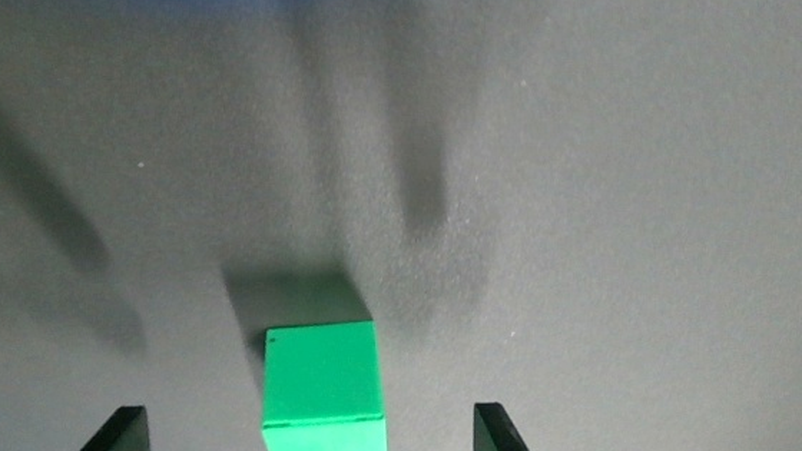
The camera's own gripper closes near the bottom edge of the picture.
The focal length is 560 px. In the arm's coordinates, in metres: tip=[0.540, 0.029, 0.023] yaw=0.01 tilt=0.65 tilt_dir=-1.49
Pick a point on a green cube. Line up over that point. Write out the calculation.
Green cube: at (322, 425)
Spot straight below the gripper: (313, 440)
Error right in the picture ≈ 0.003 m
Error up in the picture ≈ 0.013 m
Picture right, in the arm's axes = (cos(yaw), sin(yaw)) = (cos(0.01), sin(0.01)) = (1.000, 0.010)
Picture up, in the arm's axes = (-sin(yaw), cos(yaw)) = (-0.010, 1.000)
Move = error right · picture right + error up · picture up = 0.003 · (1.000, 0.010) + 0.013 · (-0.010, 1.000) = (0.003, 0.013) m
Target = tip + move = (0.540, 0.029) + (0.003, 0.013) = (0.543, 0.042) m
Length of the move = √(0.003² + 0.013²) = 0.013 m
Already lined up (within 0.02 m)? 0.013 < 0.02, so yes
